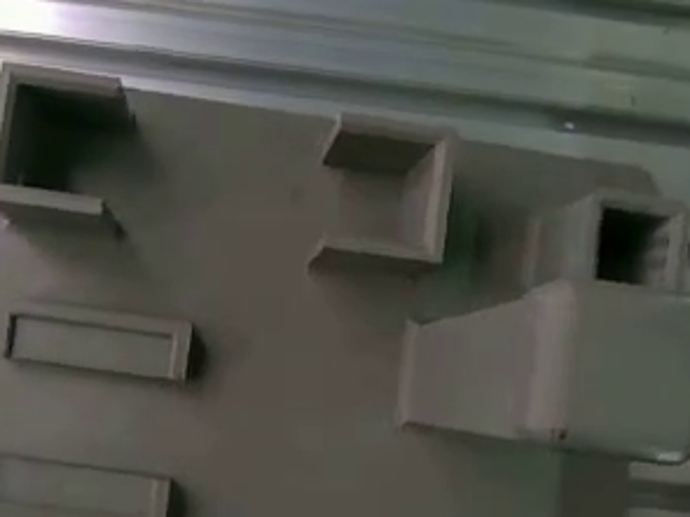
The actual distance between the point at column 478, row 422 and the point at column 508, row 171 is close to 12.3 cm.
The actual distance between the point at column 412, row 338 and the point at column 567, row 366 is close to 13.5 cm.
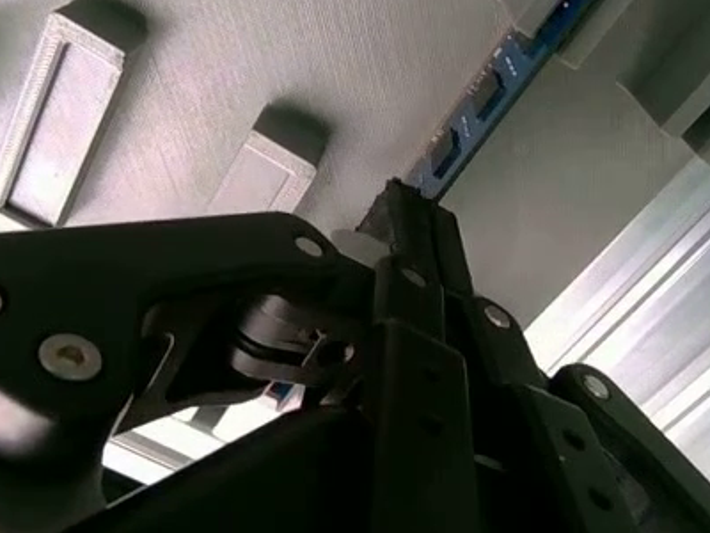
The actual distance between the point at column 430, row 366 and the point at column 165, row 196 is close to 10.3 cm.
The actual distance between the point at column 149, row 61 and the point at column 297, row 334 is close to 8.2 cm.
